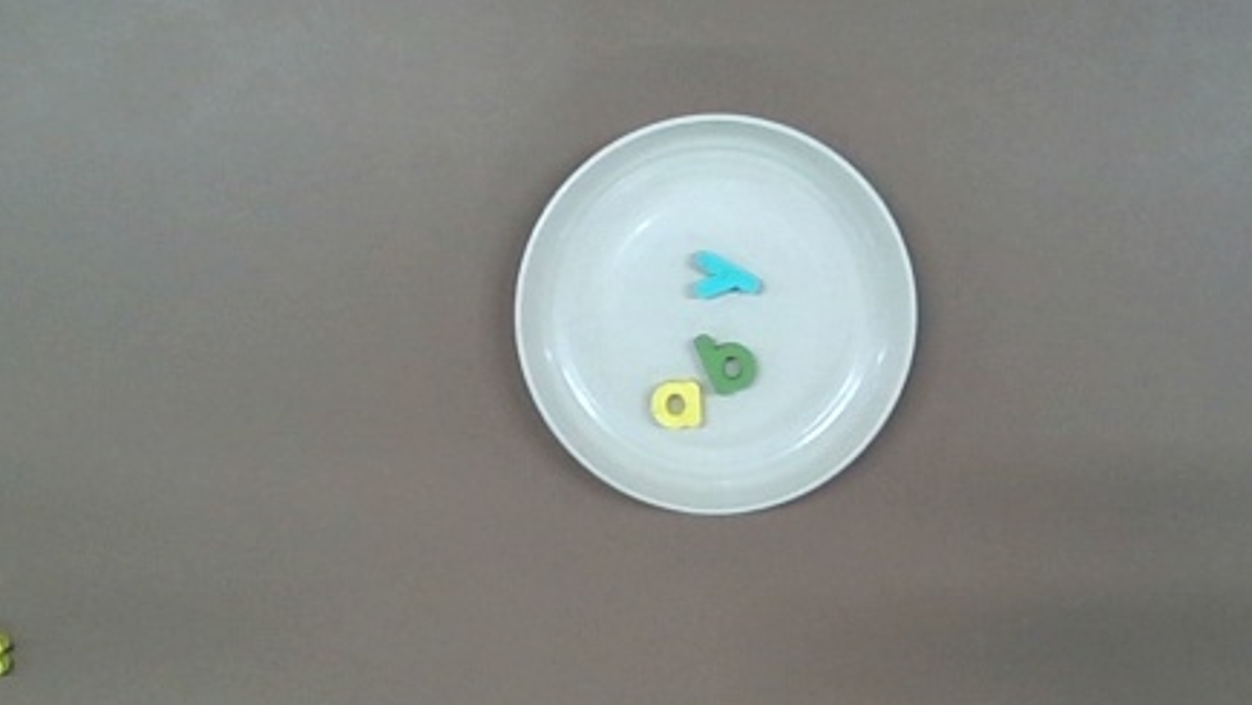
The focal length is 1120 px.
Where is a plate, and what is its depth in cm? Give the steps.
Position in the image: (718, 323)
Opposite edges: (516, 315), (916, 315)
Size in the image = 916 - 516 = 400 px
Real size ~ 19.8 cm
Distance = focal length * real size / size in the image = 1120 * 19.8 / 400 = 55.4 cm
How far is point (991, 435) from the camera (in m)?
0.58
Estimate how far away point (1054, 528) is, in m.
0.59
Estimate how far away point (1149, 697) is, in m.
0.61
